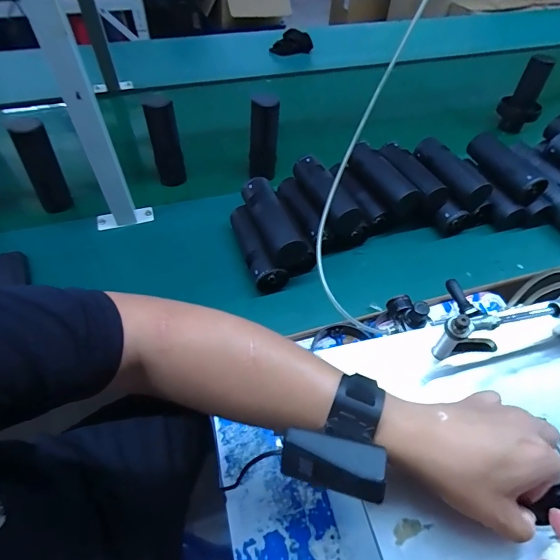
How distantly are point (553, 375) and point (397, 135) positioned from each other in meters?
0.84

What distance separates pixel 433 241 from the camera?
0.71 meters

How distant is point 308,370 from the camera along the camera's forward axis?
11.80 inches

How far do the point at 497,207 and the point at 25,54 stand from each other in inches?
54.61

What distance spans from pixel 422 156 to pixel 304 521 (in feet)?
2.12

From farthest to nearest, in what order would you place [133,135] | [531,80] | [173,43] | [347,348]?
[173,43], [133,135], [531,80], [347,348]

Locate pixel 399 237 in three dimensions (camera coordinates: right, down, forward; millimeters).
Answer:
(224, -79, 716)

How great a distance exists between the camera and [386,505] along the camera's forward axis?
1.035 feet

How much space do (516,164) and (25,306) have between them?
0.79 metres

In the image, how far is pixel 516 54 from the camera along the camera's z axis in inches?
53.60

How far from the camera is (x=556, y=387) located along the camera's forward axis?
38.6 cm

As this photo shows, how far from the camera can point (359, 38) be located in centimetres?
125.7

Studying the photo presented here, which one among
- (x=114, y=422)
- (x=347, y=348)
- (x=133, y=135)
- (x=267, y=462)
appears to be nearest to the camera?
(x=347, y=348)

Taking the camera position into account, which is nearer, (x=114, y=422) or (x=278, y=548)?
(x=278, y=548)

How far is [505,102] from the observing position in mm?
979

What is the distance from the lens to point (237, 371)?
292 millimetres

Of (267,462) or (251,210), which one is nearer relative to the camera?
(267,462)

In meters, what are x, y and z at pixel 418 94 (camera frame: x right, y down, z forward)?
(0.387, -0.518, 1.064)

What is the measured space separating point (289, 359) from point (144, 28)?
182.6 centimetres

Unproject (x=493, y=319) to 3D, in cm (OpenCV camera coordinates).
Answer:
(20.4, 3.8, 36.4)

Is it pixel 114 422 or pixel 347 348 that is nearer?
pixel 347 348

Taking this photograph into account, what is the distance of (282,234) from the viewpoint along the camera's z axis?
0.57 metres

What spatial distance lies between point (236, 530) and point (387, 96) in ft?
3.38
